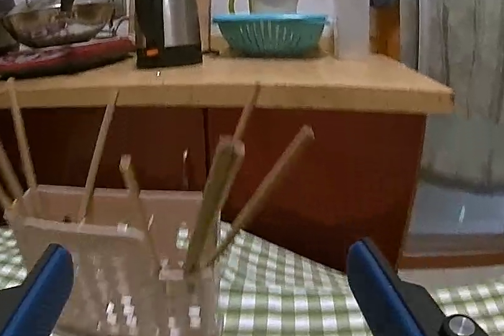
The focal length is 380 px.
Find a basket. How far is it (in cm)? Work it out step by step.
Position in the image: (259, 33)
Opposite edges: (222, 35), (320, 35)
Span in pixels = 320 - 222 = 98 px
Actual span ~ 23.6 cm
Depth = focal length * actual span / span in pixels = 380 * 23.6 / 98 = 91.5 cm
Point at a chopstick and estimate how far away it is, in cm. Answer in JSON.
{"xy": [110, 109], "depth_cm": 32.8}
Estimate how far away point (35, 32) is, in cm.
84.6
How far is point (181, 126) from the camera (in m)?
0.65
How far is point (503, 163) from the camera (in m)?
1.25
